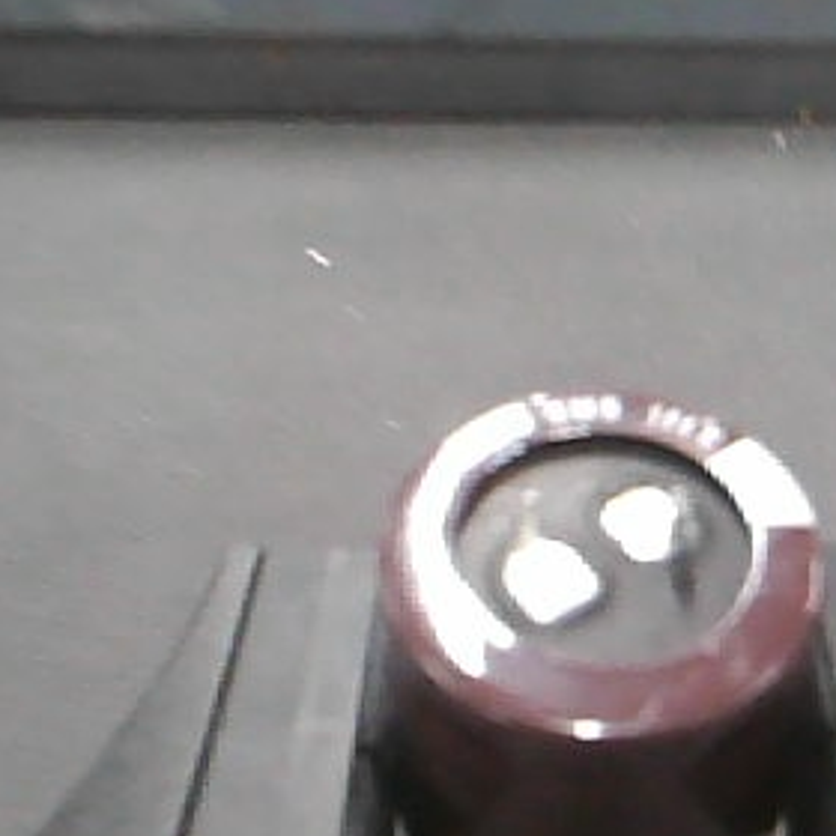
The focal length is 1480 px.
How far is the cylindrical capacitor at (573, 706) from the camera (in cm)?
10.5
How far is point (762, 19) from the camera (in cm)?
64.0
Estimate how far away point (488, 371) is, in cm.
50.7
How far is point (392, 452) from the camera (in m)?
0.469
